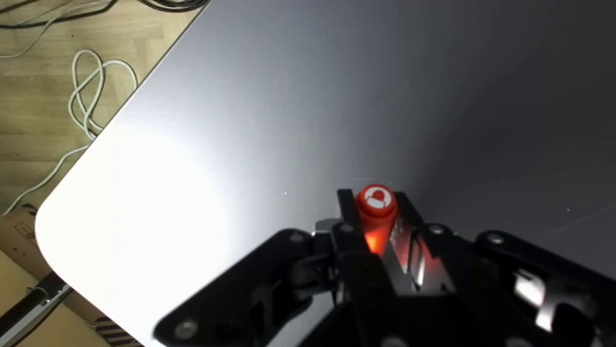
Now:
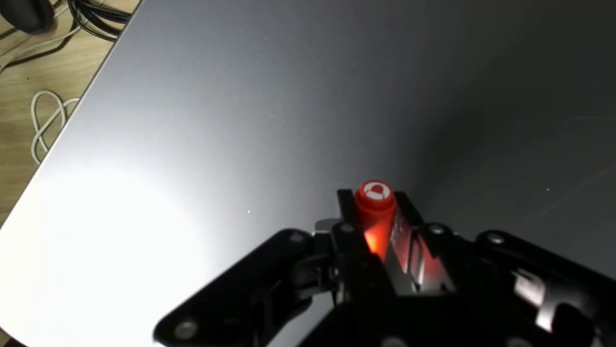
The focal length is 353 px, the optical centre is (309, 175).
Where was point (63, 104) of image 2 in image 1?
[103, 64]
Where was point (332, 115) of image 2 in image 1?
[375, 115]
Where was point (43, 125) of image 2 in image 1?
[81, 82]
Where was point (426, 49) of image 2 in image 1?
[472, 65]
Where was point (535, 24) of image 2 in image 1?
[580, 54]
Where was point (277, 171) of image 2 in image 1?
[317, 160]
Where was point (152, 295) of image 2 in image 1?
[187, 256]
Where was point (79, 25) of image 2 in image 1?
out of view
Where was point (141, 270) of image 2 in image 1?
[181, 232]
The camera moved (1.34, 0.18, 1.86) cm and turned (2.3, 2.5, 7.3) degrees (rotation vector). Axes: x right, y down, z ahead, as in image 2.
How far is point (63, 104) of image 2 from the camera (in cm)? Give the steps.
In image 1: (103, 64)
Lens distortion: small
Corrected for the turn = (103, 64) rotated by (-2.3, -2.5, -7.3) degrees = (72, 105)
Disparity in x = 72 - 63 = 9 px, too small to triangulate
Depth ≈ 104.1 cm
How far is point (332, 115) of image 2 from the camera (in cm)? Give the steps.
In image 1: (375, 115)
Lens distortion: small
Corrected for the turn = (375, 115) rotated by (-2.3, -2.5, -7.3) degrees = (352, 123)
Disparity in x = 352 - 332 = 20 px
Pixels from centre = 352 - 309 = 43 px
Depth = (focal length · move right - pixels from centre · move ahead) / disparity = (353 · 1.34 - 43 · 1.86) / 20 = (473.02 - 79.98) / 20 = 393.04 / 20 = 19.7 cm
